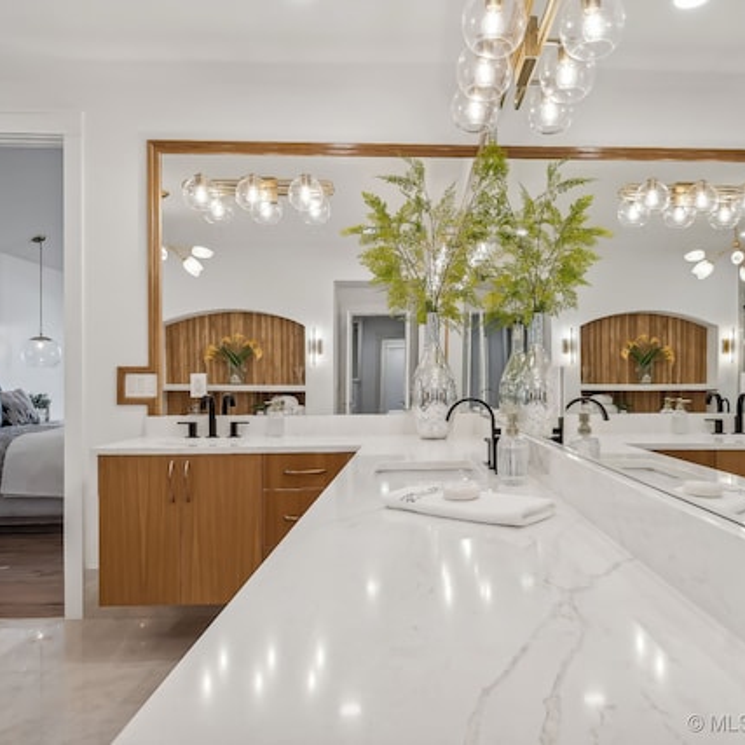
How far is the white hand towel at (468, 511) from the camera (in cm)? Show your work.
Endpoints: (387, 495), (552, 515)
Physical span ≈ 31.6 cm
Apparent span = √((552 - 387)² + (515 - 495)²) = 166 px
Focal length ≈ 590 px
Distance from the camera = focal length × physical span / apparent span = 590 × 31.6 / 166 = 112.3 cm
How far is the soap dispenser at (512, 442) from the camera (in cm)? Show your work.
Endpoints: (512, 409), (508, 485)
Physical span ≈ 19.3 cm
Apparent span = √((512 - 508)² + (485 - 409)²) = 76 px
Distance from the camera = focal length × physical span / apparent span = 590 × 19.3 / 76 = 149.8 cm
